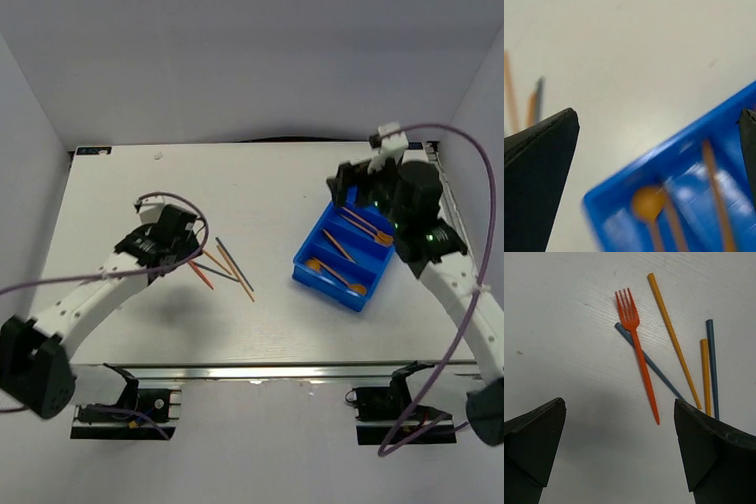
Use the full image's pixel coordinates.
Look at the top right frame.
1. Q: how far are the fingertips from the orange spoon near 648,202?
11.0 inches
